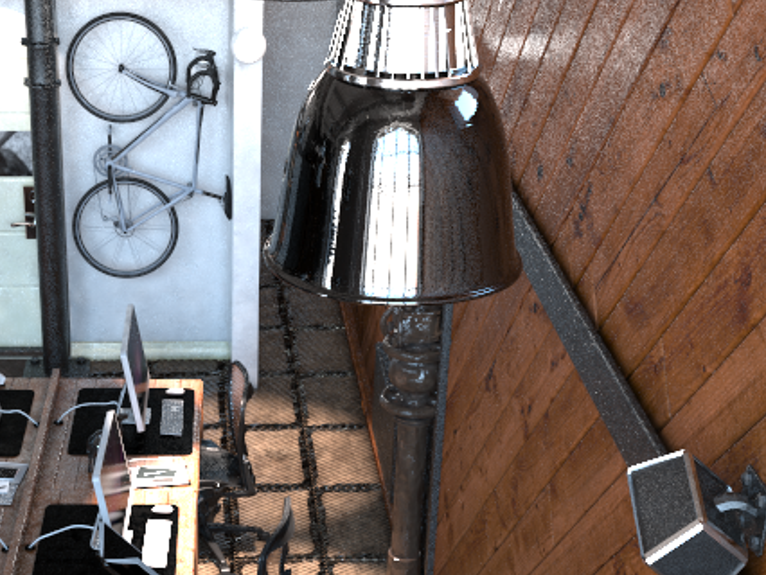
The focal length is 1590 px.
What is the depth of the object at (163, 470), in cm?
848.1
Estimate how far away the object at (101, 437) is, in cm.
850.9
